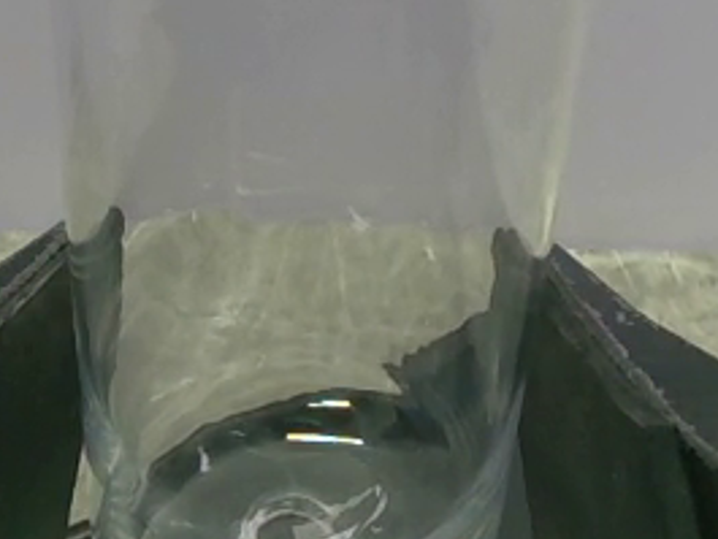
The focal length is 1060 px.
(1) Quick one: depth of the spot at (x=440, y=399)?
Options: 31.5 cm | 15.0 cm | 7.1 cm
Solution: 15.0 cm
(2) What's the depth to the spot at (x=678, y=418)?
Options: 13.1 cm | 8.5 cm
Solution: 8.5 cm
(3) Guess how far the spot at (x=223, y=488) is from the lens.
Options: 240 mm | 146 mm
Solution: 146 mm
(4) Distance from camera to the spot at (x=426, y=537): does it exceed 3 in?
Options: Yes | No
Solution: Yes
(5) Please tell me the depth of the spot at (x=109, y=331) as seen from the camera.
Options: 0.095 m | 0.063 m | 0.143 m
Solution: 0.143 m
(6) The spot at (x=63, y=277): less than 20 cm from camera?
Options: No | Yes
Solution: Yes
